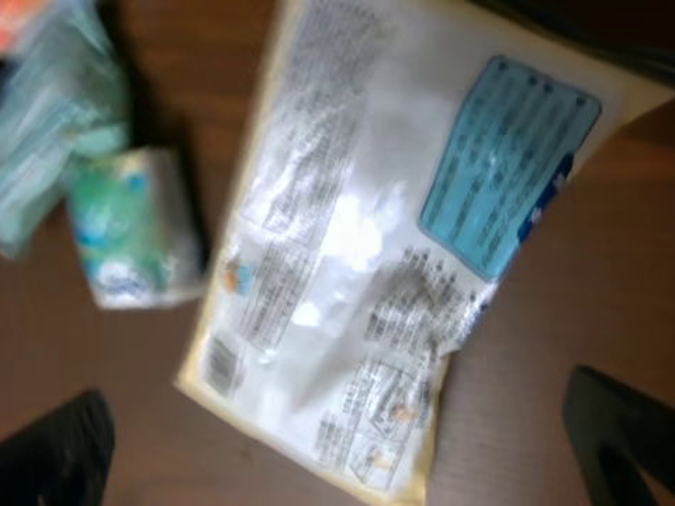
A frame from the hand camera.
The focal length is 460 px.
If a wipe transition reveals the image starting from the left edge, is the gripper revealed before or after the teal packet at pixel 127,198? After.
Suppose the picture is rotated 360 degrees. Which side of the gripper would the teal packet at pixel 127,198 then be on, right or left? Left.
